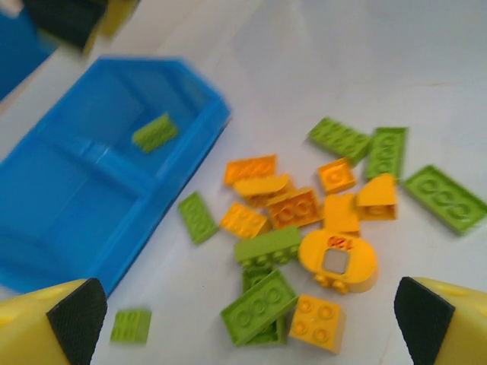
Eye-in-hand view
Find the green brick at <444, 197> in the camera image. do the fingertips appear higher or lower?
lower
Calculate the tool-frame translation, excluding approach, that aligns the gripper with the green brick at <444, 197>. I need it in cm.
right 17.2 cm, down 5.2 cm
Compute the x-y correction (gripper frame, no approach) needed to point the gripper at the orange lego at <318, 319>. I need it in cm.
right 5.3 cm, down 11.6 cm
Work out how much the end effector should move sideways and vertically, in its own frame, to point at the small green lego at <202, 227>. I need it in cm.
left 5.2 cm, down 12.6 cm
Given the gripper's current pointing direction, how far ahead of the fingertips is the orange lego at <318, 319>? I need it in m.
about 0.086 m
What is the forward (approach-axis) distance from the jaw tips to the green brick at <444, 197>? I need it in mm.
about 160 mm
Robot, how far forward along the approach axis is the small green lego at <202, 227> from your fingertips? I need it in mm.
about 221 mm
